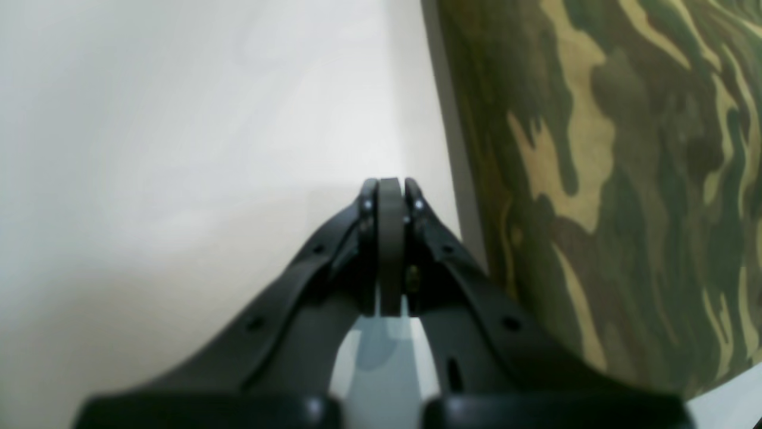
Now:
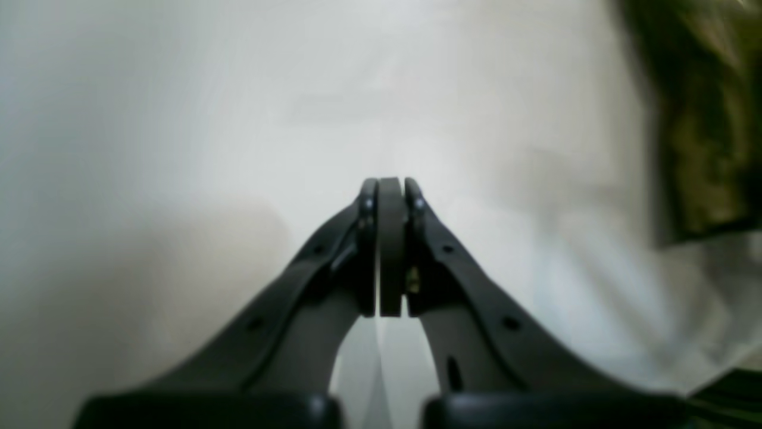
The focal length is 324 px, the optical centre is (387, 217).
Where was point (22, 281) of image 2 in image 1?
out of view
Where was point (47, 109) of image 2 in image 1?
out of view
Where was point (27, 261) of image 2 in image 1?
out of view
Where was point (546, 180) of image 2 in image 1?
hidden
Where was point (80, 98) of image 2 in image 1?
out of view
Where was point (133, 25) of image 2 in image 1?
out of view
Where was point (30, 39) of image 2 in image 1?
out of view
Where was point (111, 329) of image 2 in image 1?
out of view
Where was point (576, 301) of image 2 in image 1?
out of view
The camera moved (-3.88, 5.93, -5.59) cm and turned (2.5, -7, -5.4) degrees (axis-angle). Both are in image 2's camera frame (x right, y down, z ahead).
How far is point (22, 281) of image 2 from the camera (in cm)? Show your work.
Match in image 1: out of view, so can't triangulate
Estimated depth ≈ 14.3 cm
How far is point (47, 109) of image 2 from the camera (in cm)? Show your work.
Match in image 1: out of view, so can't triangulate
Estimated depth ≈ 15.9 cm
